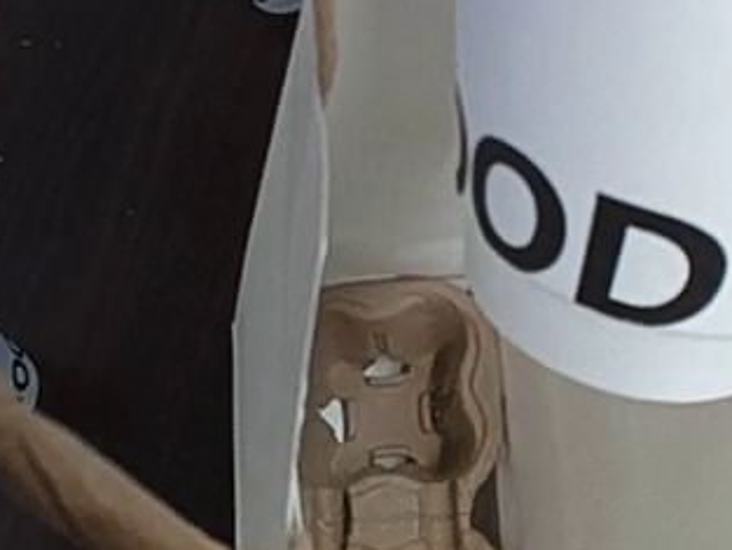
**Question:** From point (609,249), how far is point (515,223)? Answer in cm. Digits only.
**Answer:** 1.4

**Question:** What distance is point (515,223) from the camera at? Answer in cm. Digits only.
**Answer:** 10.4

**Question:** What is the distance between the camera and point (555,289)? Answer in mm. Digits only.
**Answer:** 106

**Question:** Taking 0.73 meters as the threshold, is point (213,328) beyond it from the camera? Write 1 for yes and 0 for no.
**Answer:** 0

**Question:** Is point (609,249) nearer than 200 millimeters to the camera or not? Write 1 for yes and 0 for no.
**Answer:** 1

